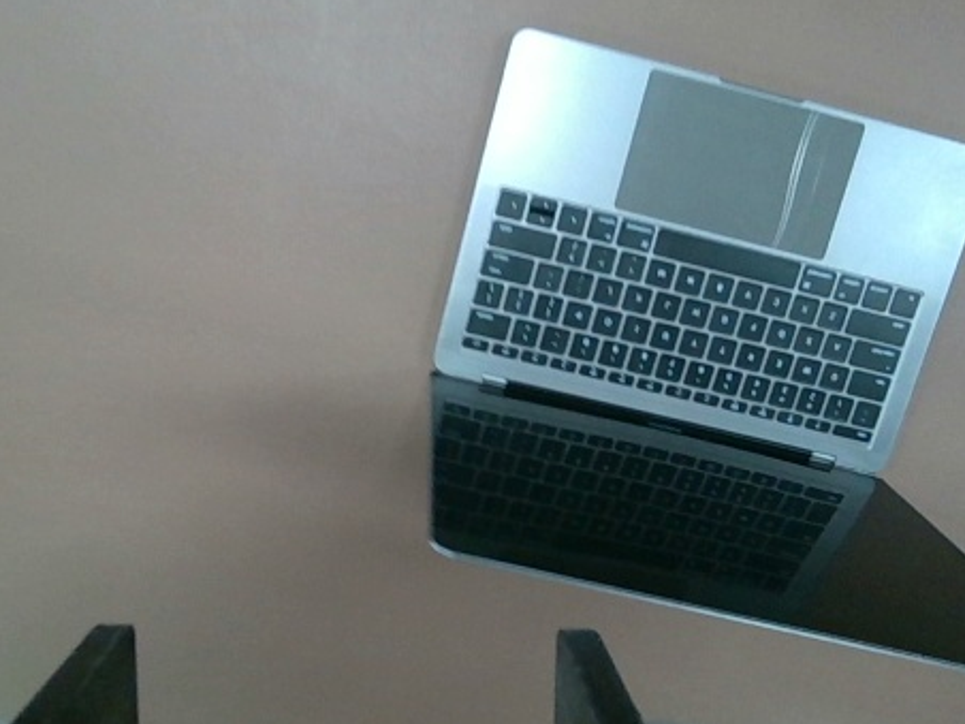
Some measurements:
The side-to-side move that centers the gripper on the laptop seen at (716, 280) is 20.4 centimeters right.
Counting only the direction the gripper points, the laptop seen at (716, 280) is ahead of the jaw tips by 35.1 centimeters.
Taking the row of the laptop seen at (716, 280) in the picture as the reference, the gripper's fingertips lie below it.
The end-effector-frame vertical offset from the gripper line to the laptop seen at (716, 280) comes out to 7.0 centimeters up.
